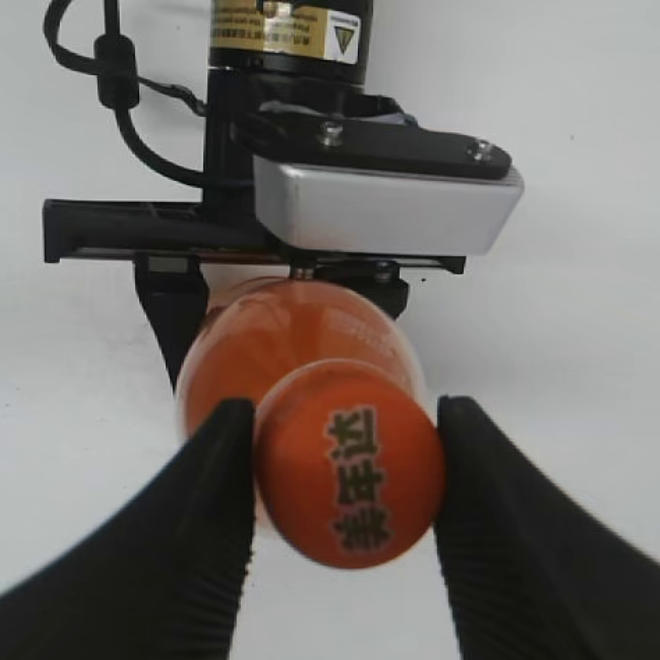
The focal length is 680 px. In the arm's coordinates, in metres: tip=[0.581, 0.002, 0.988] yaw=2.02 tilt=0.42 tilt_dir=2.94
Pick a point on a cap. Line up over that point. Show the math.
Cap: pixel (348, 481)
Spot straight below the gripper: (348, 455)
Gap right in the image ≈ -0.005 m
Gap up in the image ≈ 0.003 m
Image right, in the arm's axes = (cos(yaw), sin(yaw)) = (cos(2.02), sin(2.02)) = (-0.434, 0.901)
Image up, in the arm's axes = (-sin(yaw), cos(yaw)) = (-0.901, -0.434)
Move = gap right × image right + gap up × image up = -0.005 × (-0.434, 0.901) + 0.003 × (-0.901, -0.434) = (-0.001, -0.006) m
New position = tip + move = (0.581, 0.002) + (-0.001, -0.006) = (0.580, -0.004) m
Distance to move = √((-0.001)² + (-0.006)²) = 0.006 m
Lined up before the move (within 0.02 m)? 0.006 < 0.02, so yes
